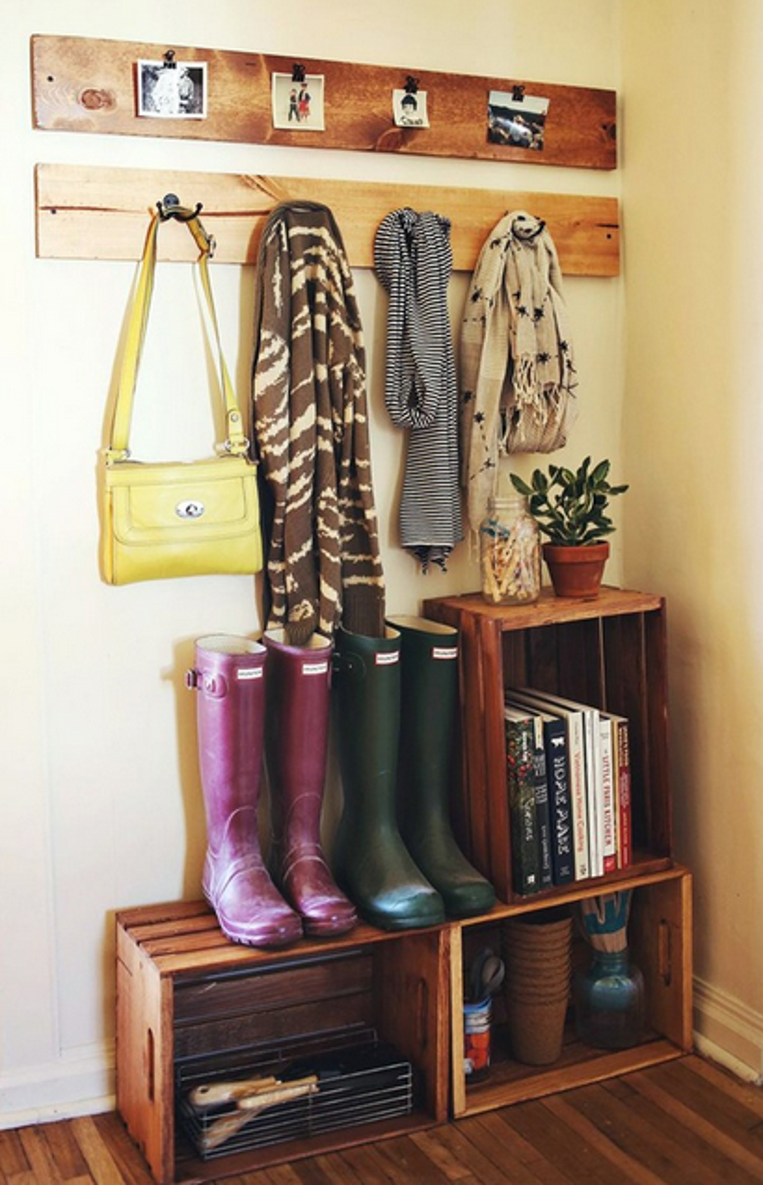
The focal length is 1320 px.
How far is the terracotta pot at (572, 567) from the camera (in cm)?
251.4
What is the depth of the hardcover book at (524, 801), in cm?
240.0
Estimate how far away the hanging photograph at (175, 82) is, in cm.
231.2
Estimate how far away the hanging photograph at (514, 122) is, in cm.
259.0
